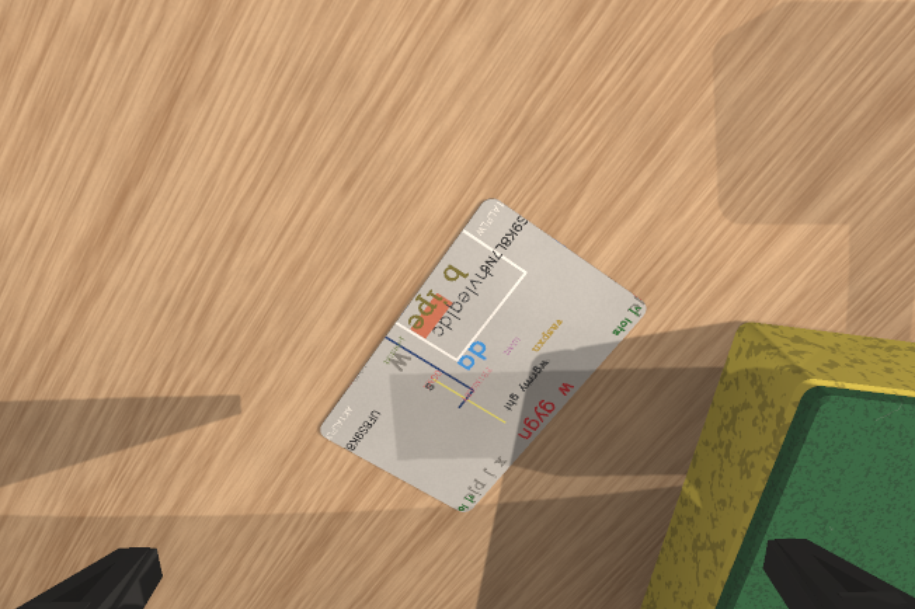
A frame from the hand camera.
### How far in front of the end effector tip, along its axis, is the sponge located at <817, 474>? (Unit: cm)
Around 3.9 cm to go.

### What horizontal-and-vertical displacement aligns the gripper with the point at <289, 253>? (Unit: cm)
Translate 4.4 cm left and 3.0 cm up.

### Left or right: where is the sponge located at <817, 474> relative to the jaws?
I'd say right.

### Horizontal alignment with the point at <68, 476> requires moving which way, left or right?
Easy: left.

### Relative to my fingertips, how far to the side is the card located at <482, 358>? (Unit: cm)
For the card located at <482, 358>: 0.7 cm right.

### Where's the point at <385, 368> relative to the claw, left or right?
Looks like left.

